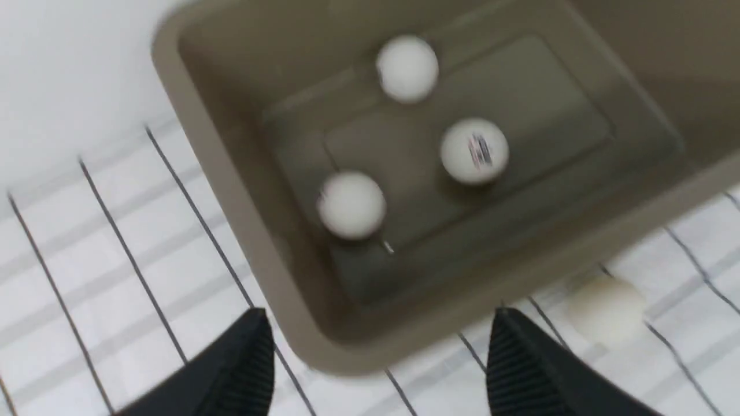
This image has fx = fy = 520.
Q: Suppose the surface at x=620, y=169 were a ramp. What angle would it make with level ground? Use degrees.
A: Around 1 degree
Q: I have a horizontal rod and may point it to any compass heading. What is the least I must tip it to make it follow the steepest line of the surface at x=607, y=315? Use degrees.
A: Around 24 degrees
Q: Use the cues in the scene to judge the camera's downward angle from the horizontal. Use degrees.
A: Around 70 degrees
